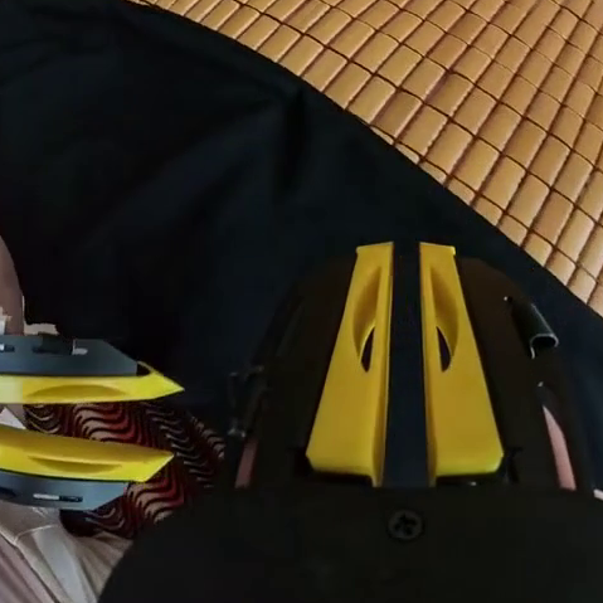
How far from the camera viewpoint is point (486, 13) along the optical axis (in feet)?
0.779

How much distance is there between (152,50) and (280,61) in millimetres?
131

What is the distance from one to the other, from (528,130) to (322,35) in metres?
0.209

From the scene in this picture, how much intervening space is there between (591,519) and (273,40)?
368mm

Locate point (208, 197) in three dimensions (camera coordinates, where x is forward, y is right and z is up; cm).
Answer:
(27.1, -7.6, 7.9)

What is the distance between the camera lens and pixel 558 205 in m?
0.229

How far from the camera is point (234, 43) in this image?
0.883 ft

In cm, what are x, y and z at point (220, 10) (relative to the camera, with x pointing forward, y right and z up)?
(28.1, -10.3, 28.1)

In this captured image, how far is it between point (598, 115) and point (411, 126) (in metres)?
0.194

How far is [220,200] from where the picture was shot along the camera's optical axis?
27.0 centimetres

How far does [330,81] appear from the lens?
265 millimetres

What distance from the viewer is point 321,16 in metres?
0.265

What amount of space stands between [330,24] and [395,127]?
0.128 metres

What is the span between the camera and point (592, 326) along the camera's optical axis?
0.224 metres

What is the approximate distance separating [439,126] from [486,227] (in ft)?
0.310

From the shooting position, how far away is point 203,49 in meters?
0.273

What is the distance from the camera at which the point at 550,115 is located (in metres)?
0.226

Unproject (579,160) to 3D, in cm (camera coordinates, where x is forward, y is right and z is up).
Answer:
(22.1, 23.8, 12.0)
